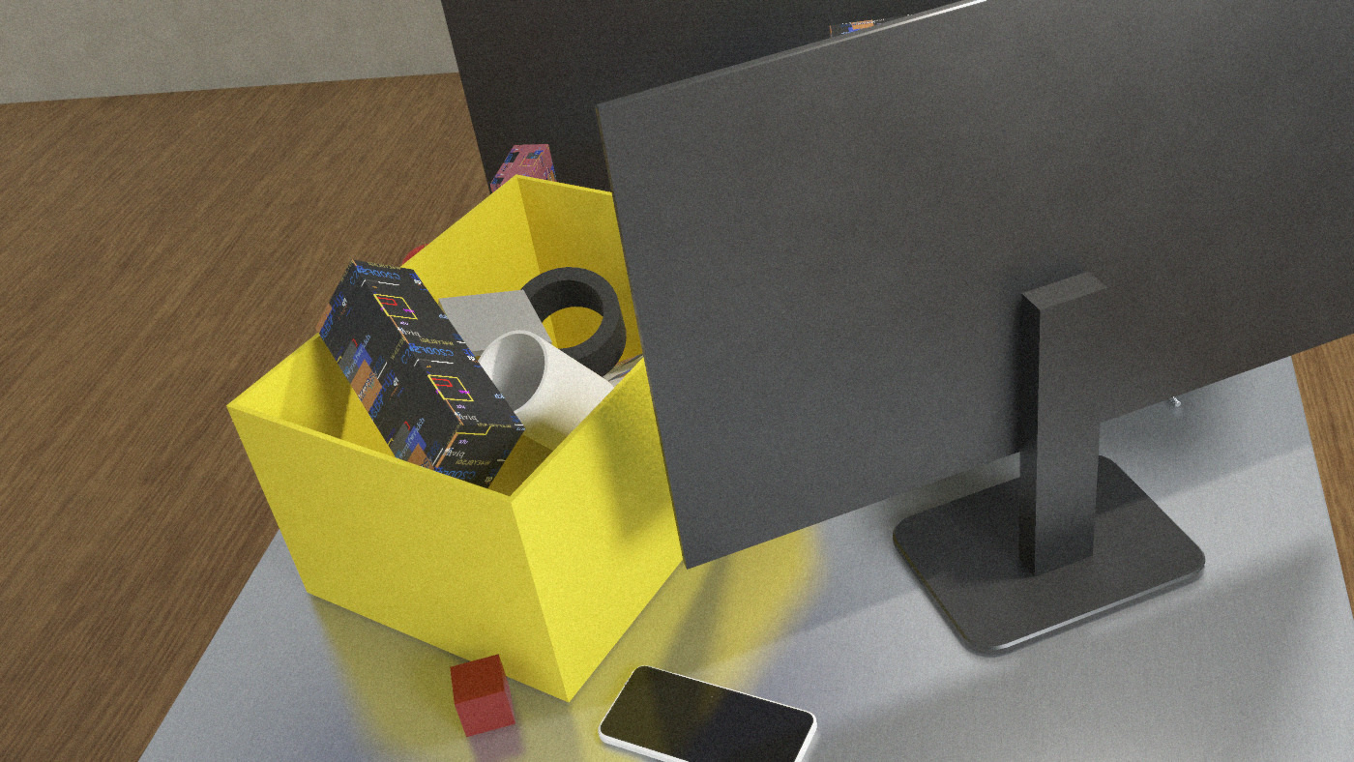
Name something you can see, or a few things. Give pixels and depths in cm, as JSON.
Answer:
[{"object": "mug", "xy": [555, 393], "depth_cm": 110.7}, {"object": "phone", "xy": [702, 721], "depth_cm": 106.9}]

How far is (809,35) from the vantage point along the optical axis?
5.422ft

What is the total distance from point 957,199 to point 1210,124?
19.9cm

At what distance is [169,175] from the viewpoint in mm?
4221

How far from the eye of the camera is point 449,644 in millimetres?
1167

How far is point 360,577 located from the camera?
46.58 inches

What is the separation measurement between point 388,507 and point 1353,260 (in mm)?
794

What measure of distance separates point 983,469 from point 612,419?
38.8 centimetres

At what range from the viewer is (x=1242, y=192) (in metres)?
1.02

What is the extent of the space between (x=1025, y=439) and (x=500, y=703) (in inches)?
18.21

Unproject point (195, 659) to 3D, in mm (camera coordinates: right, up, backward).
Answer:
(-892, -516, -2544)

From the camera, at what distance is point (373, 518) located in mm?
1107

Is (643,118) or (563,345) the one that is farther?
(563,345)

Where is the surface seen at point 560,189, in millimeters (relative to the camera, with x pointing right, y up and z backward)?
(-115, 189, -1352)

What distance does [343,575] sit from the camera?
1.20 m

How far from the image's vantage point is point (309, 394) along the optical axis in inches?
47.19

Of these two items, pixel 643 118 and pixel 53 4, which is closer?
pixel 643 118

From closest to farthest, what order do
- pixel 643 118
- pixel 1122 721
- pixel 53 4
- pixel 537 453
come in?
pixel 643 118 < pixel 1122 721 < pixel 537 453 < pixel 53 4
